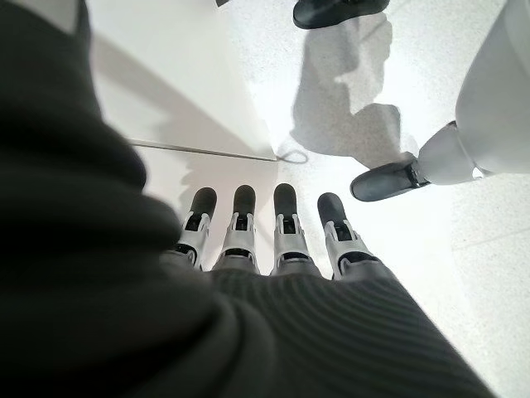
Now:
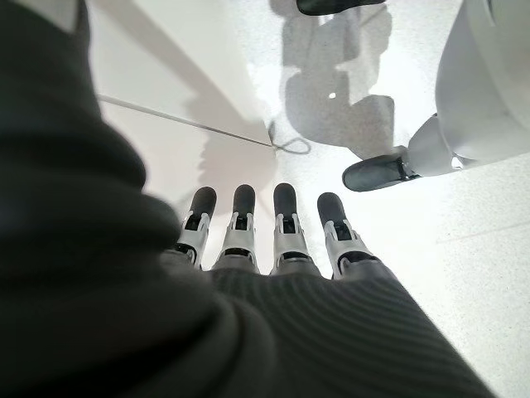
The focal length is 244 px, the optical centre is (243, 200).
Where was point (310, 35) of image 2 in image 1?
[308, 48]
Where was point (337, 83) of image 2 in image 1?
[338, 94]
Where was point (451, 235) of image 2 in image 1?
[467, 241]
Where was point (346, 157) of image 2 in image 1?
[352, 166]
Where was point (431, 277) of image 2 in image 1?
[450, 285]
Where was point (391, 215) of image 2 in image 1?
[403, 223]
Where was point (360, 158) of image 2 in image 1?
[367, 167]
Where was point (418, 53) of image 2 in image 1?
[419, 60]
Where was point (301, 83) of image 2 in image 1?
[302, 95]
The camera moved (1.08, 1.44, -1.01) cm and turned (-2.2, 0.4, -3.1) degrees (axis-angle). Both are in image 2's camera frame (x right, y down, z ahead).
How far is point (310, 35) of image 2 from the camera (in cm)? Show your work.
In image 1: (308, 48)
Lens distortion: small
With the camera's turn undone = (308, 48) rotated by (2.2, -0.4, 3.1) degrees = (316, 39)
Parallax in x = 316 - 310 = 6 px, too small to triangulate
Depth by eye ≈ 49.6 cm
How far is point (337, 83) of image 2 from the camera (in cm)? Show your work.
In image 1: (338, 94)
Lens distortion: small
With the camera's turn undone = (338, 94) rotated by (2.2, -0.4, 3.1) degrees = (344, 88)
Parallax in x = 344 - 337 = 7 px, too small to triangulate
Depth by eye ≈ 49.7 cm
